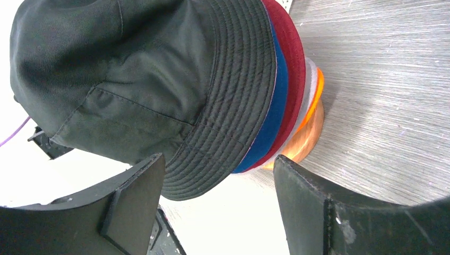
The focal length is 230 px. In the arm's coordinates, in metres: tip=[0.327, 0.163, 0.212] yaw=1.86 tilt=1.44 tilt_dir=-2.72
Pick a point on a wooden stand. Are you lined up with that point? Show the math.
Wooden stand: pixel (300, 145)
Where the gripper would land if it went straight down: (344, 201)
Error right in the image ≈ -0.029 m
Error up in the image ≈ 0.074 m
Image right, in the arm's axes = (cos(yaw), sin(yaw)) = (cos(1.86), sin(1.86)) = (-0.285, 0.958)
Image up, in the arm's axes = (-sin(yaw), cos(yaw)) = (-0.958, -0.285)
Move = error right × image right + error up × image up = -0.029 × (-0.285, 0.958) + 0.074 × (-0.958, -0.285) = (-0.063, -0.049) m
Goal = tip + move = (0.327, 0.163) + (-0.063, -0.049) = (0.264, 0.114) m
Length of the move = √((-0.063)² + (-0.049)²) = 0.080 m
Lined up (within 0.02 m)? 0.080 ≥ 0.02, so no
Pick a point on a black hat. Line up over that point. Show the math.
Black hat: pixel (143, 74)
Where the gripper would land if it went straight down: (344, 201)
Error right in the image ≈ -0.039 m
Error up in the image ≈ 0.071 m
Image right, in the arm's axes = (cos(yaw), sin(yaw)) = (cos(1.86), sin(1.86)) = (-0.285, 0.958)
Image up, in the arm's axes = (-sin(yaw), cos(yaw)) = (-0.958, -0.285)
Move = error right × image right + error up × image up = -0.039 × (-0.285, 0.958) + 0.071 × (-0.958, -0.285) = (-0.057, -0.058) m
Goal = tip + move = (0.327, 0.163) + (-0.057, -0.058) = (0.270, 0.105) m
Length of the move = √((-0.057)² + (-0.058)²) = 0.081 m
Lined up to begin with (within 0.02 m)? 0.081 ≥ 0.02, so no
